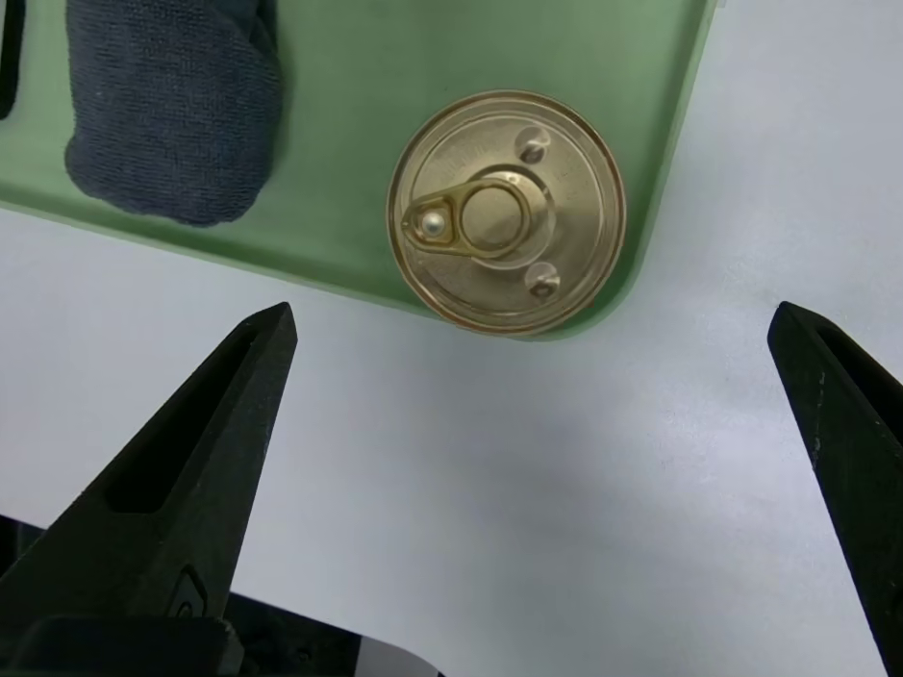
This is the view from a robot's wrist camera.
- The tin at (529, 312) — depth in centimeters?
- Around 18.2 cm.
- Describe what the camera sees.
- A green tray sits on a white table, holding a round metal can with a pull tab and a folded dark blue-grey cloth. Two dark gripper fingers reach in from the left and right sides. Part of a black object also shows in the tray at the top left edge.
- Would you mind estimating how wide the tin at (529, 312) is in centimeters?
- Roughly 6.9 cm.
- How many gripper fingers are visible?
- There are two gripper fingers visible.
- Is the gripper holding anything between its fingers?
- No, it's empty.
